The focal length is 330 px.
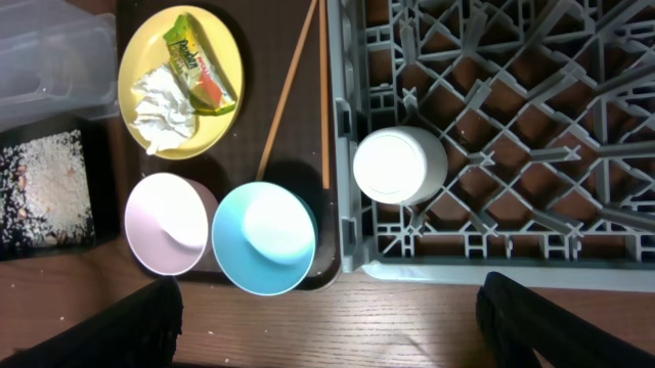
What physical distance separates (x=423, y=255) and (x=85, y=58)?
1.554ft

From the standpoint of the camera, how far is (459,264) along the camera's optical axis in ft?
1.019

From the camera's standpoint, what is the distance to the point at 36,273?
1.694 ft

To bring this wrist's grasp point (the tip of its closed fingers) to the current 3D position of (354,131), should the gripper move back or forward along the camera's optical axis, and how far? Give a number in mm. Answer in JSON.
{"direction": "forward", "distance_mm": 190}

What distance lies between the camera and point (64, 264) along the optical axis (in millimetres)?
496

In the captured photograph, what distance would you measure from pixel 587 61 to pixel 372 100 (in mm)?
188

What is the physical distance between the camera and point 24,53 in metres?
0.491

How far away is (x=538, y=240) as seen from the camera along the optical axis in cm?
30.2

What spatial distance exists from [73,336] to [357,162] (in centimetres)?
21.3

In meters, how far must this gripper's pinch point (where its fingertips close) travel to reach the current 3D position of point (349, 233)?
0.177

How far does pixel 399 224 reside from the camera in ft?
1.099

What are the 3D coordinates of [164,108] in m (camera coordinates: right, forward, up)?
(-0.201, 0.415, 0.092)

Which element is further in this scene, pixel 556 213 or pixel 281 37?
pixel 281 37

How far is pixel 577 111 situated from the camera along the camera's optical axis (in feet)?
0.947

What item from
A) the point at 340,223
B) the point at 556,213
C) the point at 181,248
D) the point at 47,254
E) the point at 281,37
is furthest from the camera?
the point at 47,254

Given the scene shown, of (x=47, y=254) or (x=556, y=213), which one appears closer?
(x=556, y=213)

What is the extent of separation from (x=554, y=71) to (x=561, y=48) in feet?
0.064

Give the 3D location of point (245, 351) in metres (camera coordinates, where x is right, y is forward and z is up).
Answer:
(-0.099, 0.411, -0.210)

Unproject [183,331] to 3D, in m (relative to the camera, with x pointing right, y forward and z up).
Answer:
(-0.187, 0.437, -0.198)

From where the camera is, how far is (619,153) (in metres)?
0.272

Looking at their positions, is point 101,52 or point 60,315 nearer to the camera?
point 101,52

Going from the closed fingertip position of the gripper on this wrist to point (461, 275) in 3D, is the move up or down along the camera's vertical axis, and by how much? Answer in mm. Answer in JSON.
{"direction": "down", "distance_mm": 52}

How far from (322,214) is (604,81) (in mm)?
282

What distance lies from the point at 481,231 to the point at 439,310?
94 mm

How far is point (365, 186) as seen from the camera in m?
0.255

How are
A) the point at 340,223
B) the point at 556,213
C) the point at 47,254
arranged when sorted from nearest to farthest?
the point at 340,223, the point at 556,213, the point at 47,254

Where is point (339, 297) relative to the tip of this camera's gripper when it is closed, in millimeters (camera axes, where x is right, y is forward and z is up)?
(16, 275, -94)
